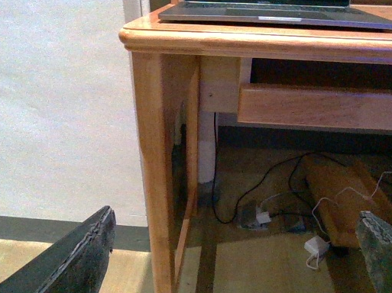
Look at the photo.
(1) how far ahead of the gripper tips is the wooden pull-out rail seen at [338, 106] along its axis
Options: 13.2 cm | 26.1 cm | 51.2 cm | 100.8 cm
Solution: 26.1 cm
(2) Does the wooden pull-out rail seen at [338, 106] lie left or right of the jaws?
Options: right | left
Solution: right
